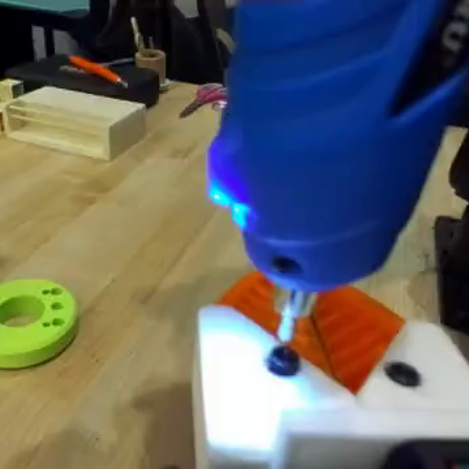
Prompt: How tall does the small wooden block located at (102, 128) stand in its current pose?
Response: 5.3 cm

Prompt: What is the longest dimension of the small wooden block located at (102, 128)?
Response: 20.9 cm

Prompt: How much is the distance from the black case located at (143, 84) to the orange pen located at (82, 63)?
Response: 12.2 cm

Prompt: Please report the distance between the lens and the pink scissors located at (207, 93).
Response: 94.2 cm

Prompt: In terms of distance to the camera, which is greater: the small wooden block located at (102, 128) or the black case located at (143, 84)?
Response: The black case

